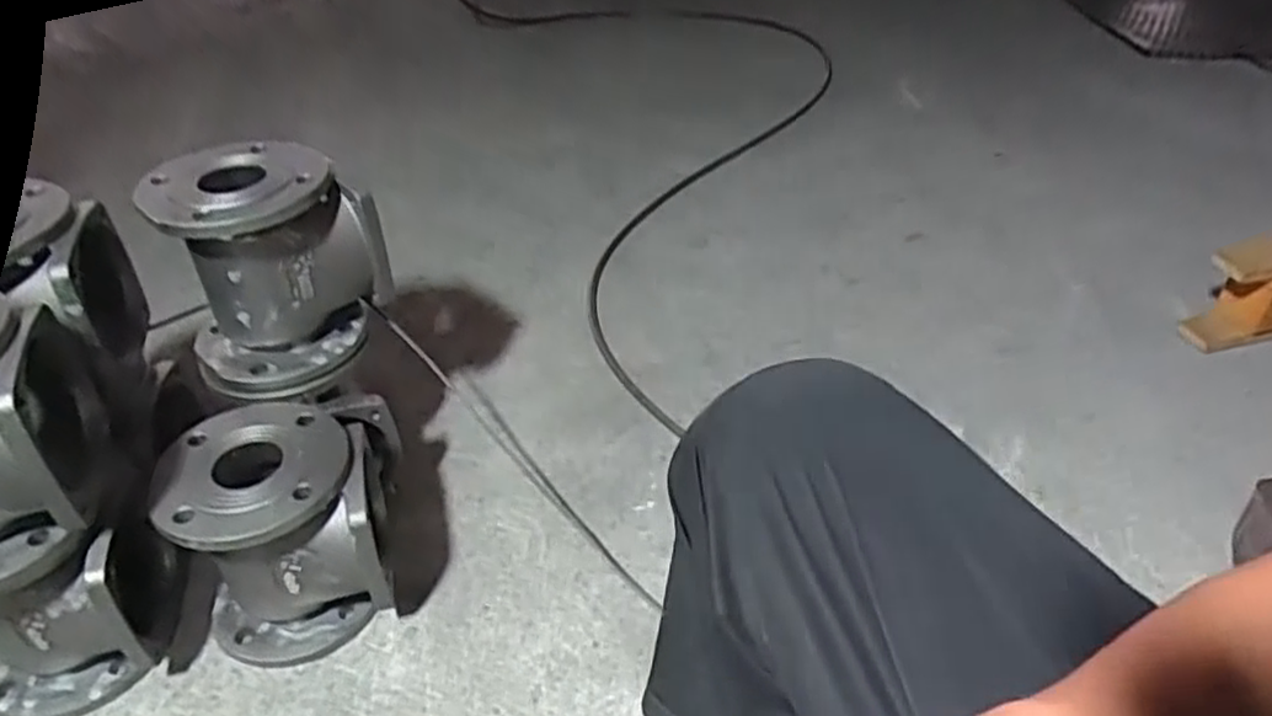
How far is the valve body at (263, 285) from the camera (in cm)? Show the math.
Opposite edges: (226, 145), (325, 389)
Actual span ~ 25.9 cm
Span in the image = sqrt((325 - 226)**2 + (389 - 145)**2) = 263 px
Focal length ~ 870 px
Distance from the camera = focal length * actual span / span in the image = 870 * 25.9 / 263 = 85.7 cm
